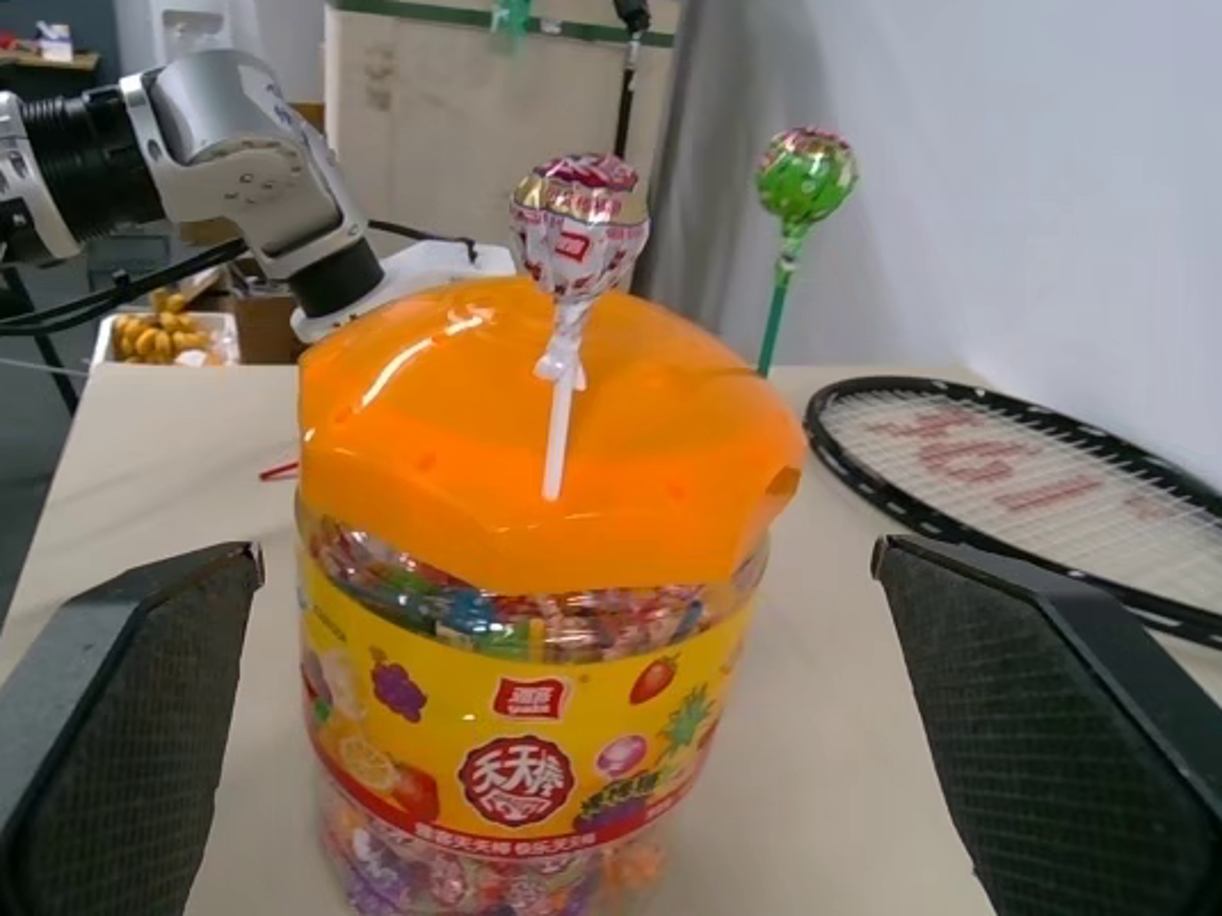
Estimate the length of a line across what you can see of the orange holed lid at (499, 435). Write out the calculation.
True size ≈ 13.8 cm
Opposite edges: (302, 435), (802, 435)
Apparent size = 802 - 302 = 500 px
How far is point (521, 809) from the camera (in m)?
0.256
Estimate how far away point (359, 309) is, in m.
0.458
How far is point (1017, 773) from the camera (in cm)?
7.5
